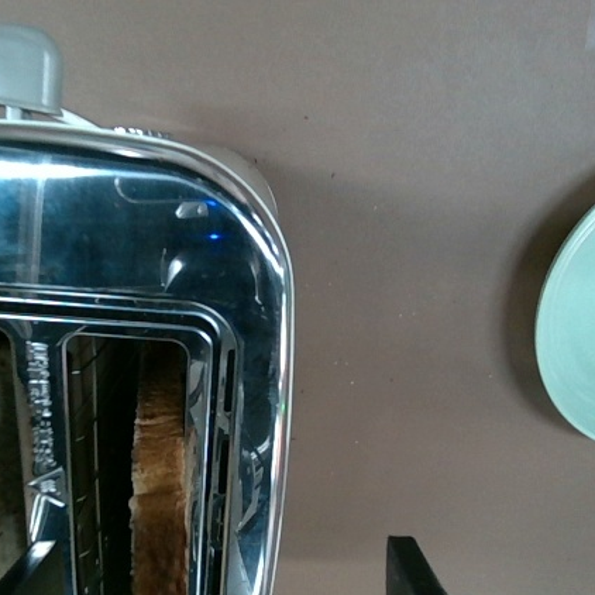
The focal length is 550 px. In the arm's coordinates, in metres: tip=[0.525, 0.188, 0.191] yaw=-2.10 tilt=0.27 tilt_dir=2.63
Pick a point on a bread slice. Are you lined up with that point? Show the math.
Bread slice: pixel (160, 506)
Going straight down, the gripper lands at: (230, 514)
Error right in the image: about -0.020 m
Error up in the image: about 0.014 m
Image right, in the arm's axes = (cos(yaw), sin(yaw)) = (cos(-2.10), sin(-2.10)) = (-0.505, -0.863)
Image up, in the arm's axes = (-sin(yaw), cos(yaw)) = (0.863, -0.505)
Move = error right * image right + error up * image up = -0.020 * (-0.505, -0.863) + 0.014 * (0.863, -0.505) = (0.022, 0.010) m
Goal = tip + move = (0.525, 0.188) + (0.022, 0.010) = (0.547, 0.198) m
Length of the move = sqrt(0.022^2 + 0.010^2) = 0.024 m
Lined up (within 0.02 m)? 0.024 >= 0.02, so no
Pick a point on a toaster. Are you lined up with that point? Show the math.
Toaster: pixel (40, 231)
Going straight down, the gripper lands at: (230, 514)
Error right in the image: about -0.047 m
Error up in the image: about 0.094 m
Image right, in the arm's axes = (cos(yaw), sin(yaw)) = (cos(-2.10), sin(-2.10)) = (-0.505, -0.863)
Image up, in the arm's axes = (-sin(yaw), cos(yaw)) = (0.863, -0.505)
Move = error right * image right + error up * image up = -0.047 * (-0.505, -0.863) + 0.094 * (0.863, -0.505) = (0.105, -0.007) m
Goal = tip + move = (0.525, 0.188) + (0.105, -0.007) = (0.630, 0.181) m
Length of the move = sqrt(0.105^2 + (-0.007)^2) = 0.105 m
Lined up (within 0.02 m)? 0.105 >= 0.02, so no
